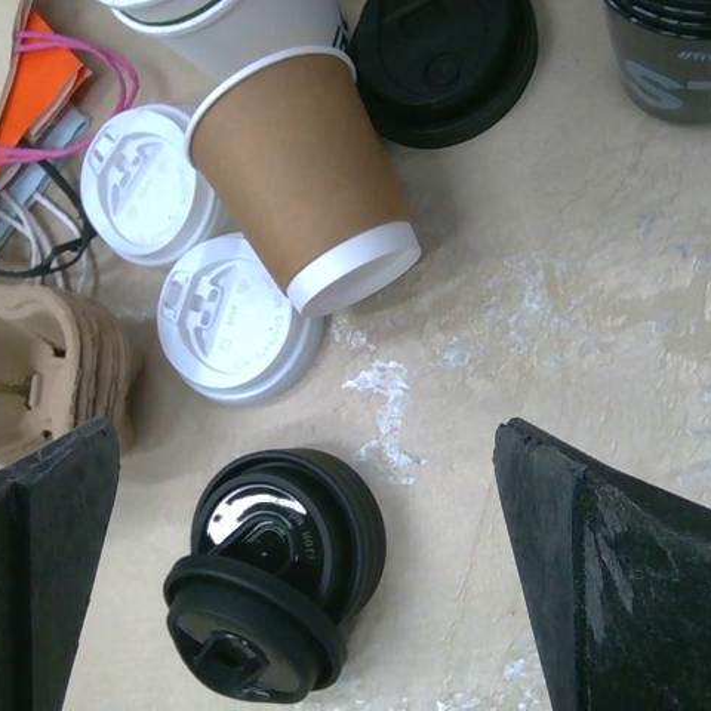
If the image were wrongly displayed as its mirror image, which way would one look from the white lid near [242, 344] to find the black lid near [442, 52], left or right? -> left
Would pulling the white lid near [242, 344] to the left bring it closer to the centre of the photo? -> no
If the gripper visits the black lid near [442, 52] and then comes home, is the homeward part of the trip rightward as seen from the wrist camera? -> no
